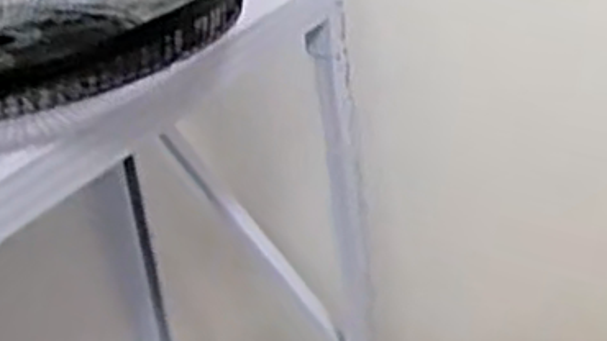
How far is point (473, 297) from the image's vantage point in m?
1.627

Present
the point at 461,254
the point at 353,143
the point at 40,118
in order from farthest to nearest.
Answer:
1. the point at 461,254
2. the point at 353,143
3. the point at 40,118

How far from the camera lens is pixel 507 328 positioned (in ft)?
5.395

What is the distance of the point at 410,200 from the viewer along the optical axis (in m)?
1.565

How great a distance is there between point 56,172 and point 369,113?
27.09 inches

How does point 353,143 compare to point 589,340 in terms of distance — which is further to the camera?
point 589,340

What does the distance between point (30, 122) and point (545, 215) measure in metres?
0.936

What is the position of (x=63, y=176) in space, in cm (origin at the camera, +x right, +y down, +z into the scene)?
(-20.6, 0.5, 92.8)

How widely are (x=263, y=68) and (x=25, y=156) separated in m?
0.902

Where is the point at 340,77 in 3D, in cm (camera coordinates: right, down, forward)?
(4.7, -11.8, 139.9)

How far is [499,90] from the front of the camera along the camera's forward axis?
1567 millimetres

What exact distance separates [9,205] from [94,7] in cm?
54.2

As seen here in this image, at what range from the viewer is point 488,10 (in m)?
1.537

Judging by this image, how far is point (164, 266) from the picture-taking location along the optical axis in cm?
183.1

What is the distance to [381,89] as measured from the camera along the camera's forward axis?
60.19 inches

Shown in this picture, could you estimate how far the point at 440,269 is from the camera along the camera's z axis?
1.604m

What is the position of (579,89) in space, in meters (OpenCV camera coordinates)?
(0.401, -0.117, 1.591)

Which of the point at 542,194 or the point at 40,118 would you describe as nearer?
the point at 40,118

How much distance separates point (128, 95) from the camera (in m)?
0.964

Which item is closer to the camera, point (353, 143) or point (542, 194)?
point (353, 143)

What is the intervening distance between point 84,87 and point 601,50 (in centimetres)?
91.4

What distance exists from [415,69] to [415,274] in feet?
0.989

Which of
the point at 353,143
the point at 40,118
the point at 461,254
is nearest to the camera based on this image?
the point at 40,118
